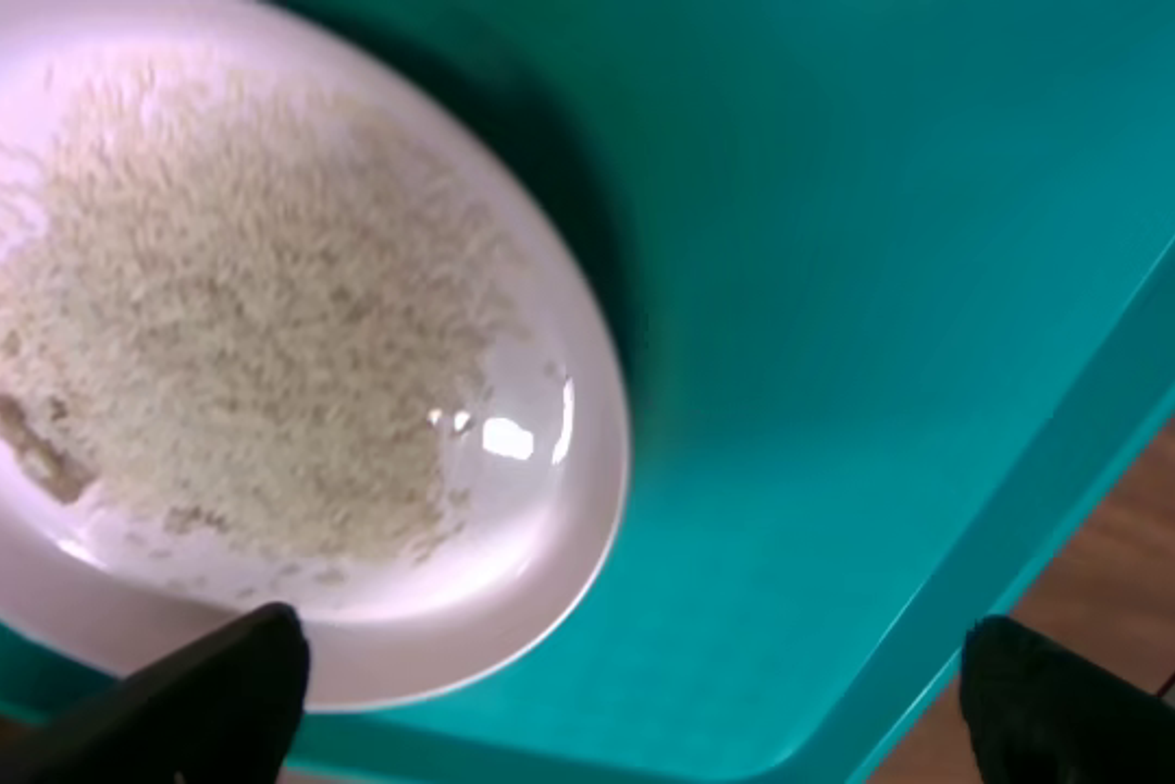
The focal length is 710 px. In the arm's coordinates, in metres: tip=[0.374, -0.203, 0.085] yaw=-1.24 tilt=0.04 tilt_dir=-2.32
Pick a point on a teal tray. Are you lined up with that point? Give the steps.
Teal tray: at (936, 216)
Spot straight below the gripper: (630, 408)
Offset right in the picture ≈ 0.067 m
Offset up in the picture ≈ 0.036 m
Picture right, in the arm's axes = (cos(yaw), sin(yaw)) = (cos(-1.24), sin(-1.24)) = (0.325, -0.946)
Picture up, in the arm's axes = (-sin(yaw), cos(yaw)) = (0.946, 0.325)
Move = offset right · picture right + offset up · picture up = 0.067 · (0.325, -0.946) + 0.036 · (0.946, 0.325) = (0.056, -0.052) m
New position = tip + move = (0.374, -0.203) + (0.056, -0.052) = (0.430, -0.255) m
Distance to move = √(0.056² + (-0.052)²) = 0.076 m
Lined up (within 0.02 m)? 0.076 ≥ 0.02, so no
